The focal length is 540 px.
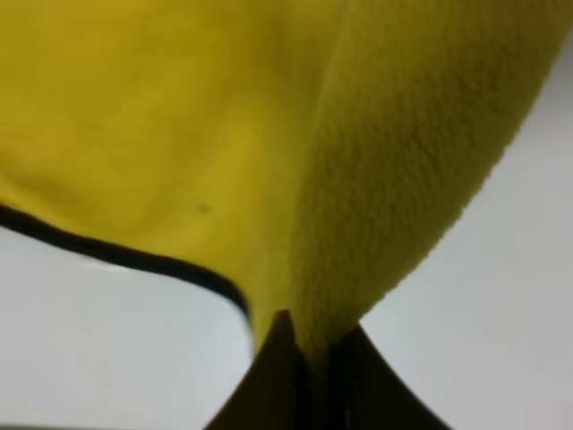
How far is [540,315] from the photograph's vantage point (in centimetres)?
23.6

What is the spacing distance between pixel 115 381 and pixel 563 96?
24.8 cm

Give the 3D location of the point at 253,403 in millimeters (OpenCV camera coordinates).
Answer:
(-4, 26, 74)

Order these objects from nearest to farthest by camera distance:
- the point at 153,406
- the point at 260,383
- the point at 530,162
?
the point at 260,383 < the point at 530,162 < the point at 153,406

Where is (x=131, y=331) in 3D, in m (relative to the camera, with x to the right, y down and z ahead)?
(-0.078, 0.060, 0.276)

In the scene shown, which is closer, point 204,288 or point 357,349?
point 357,349

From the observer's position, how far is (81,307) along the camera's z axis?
0.278m

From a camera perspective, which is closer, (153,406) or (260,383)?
(260,383)

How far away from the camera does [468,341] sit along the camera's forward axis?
245 mm

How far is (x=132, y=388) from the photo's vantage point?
0.285 metres

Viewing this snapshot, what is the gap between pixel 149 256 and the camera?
0.260 m

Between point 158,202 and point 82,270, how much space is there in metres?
0.066

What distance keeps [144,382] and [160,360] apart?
1.7cm

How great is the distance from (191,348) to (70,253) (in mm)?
76

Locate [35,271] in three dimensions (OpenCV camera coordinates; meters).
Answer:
(-0.126, 0.030, 0.277)

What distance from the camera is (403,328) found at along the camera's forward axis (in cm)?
24.9

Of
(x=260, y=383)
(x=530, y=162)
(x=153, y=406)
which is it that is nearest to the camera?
(x=260, y=383)

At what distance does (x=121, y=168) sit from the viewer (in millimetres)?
233

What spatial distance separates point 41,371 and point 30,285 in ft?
0.162

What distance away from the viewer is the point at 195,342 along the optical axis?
271 mm

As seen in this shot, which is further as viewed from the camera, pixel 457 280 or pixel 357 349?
pixel 457 280

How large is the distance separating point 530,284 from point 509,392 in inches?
2.06

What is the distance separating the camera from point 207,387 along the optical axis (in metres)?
0.276
